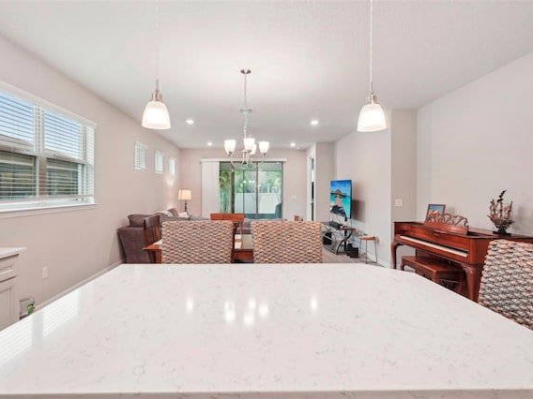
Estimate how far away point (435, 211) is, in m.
3.494
